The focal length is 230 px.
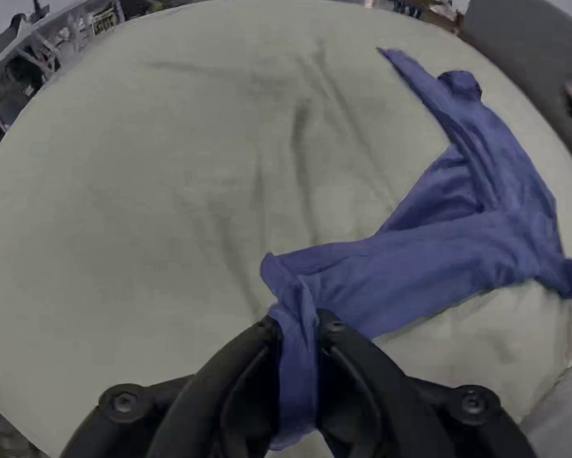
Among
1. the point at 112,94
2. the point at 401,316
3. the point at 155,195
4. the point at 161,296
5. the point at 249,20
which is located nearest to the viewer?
the point at 401,316

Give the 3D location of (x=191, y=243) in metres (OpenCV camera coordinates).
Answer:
(-0.081, 0.013, 0.186)

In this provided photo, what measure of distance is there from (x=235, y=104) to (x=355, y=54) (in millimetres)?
300

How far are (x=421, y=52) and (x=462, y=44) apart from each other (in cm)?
70.2

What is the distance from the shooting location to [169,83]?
292 millimetres

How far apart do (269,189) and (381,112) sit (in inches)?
8.06

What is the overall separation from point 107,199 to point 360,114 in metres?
0.328

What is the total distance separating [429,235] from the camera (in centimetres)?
18.6

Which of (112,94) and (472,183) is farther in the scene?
(112,94)

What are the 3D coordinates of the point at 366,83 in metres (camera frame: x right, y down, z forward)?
(0.131, -0.237, 0.306)

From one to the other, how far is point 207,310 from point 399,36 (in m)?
0.832

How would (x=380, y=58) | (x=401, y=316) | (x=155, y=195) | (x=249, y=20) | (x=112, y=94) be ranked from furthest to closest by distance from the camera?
1. (x=249, y=20)
2. (x=380, y=58)
3. (x=112, y=94)
4. (x=155, y=195)
5. (x=401, y=316)

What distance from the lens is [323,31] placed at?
0.415 m

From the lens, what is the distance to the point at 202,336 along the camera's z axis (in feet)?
0.511

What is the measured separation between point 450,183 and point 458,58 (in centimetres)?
73.6

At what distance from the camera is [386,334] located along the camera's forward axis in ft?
0.416

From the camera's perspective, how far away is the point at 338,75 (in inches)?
12.24

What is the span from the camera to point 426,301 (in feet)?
0.443

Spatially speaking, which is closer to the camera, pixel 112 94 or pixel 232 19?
pixel 112 94

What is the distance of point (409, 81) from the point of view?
0.317 metres

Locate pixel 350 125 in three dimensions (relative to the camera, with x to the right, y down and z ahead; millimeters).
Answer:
(80, -129, 256)

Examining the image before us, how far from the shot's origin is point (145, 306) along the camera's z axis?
16.1cm
